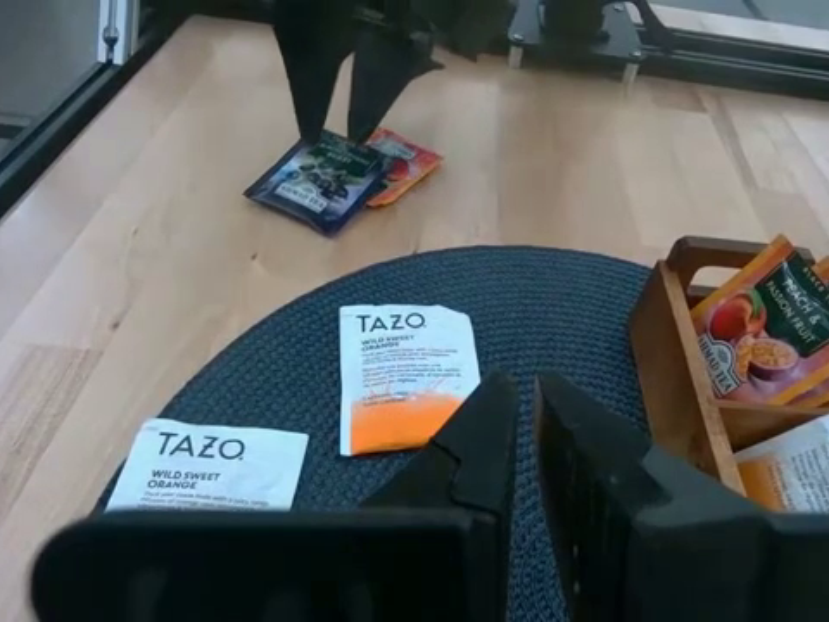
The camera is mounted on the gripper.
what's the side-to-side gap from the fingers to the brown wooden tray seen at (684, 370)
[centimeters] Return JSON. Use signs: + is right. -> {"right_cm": 7.9}
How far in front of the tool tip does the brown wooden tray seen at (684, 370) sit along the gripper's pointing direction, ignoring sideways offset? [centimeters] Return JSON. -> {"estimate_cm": 12.0}
